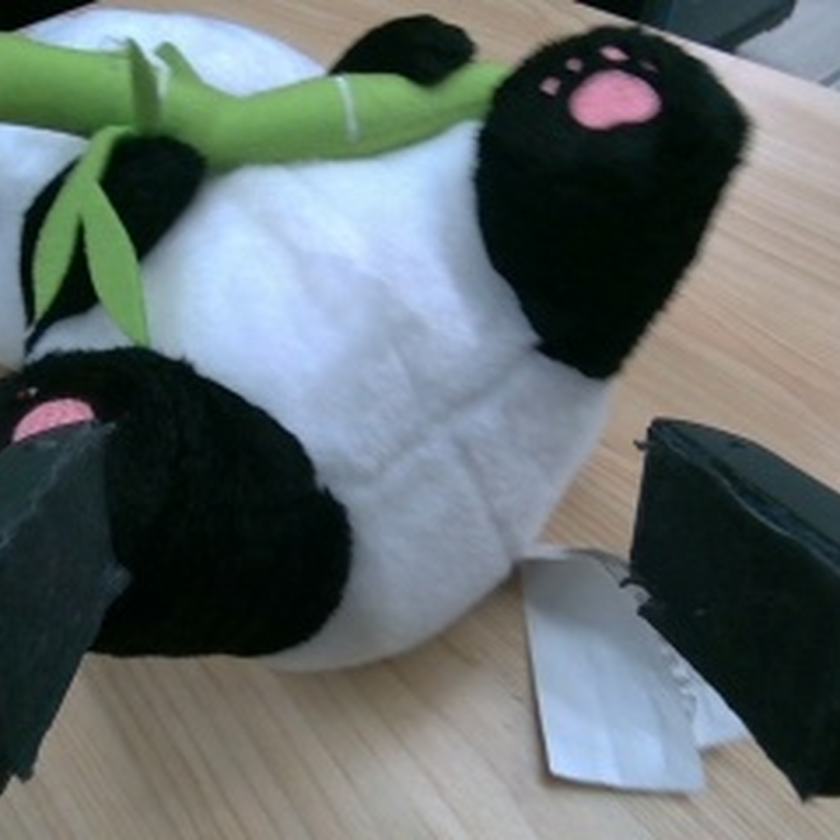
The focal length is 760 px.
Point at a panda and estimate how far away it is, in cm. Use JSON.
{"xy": [407, 295], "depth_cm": 14.6}
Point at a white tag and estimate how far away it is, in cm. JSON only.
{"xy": [635, 712], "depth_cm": 18.5}
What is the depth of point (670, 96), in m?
0.129
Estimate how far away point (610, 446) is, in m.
0.238
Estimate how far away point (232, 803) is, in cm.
17.9
